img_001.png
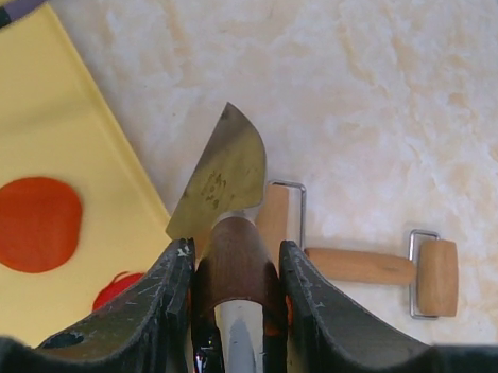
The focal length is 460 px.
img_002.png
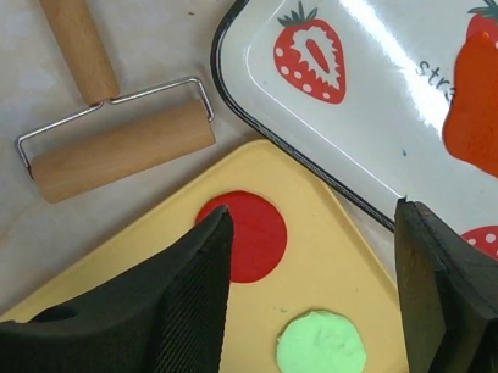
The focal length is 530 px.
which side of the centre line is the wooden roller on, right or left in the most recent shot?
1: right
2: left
2
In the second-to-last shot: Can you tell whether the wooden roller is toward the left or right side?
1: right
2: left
1
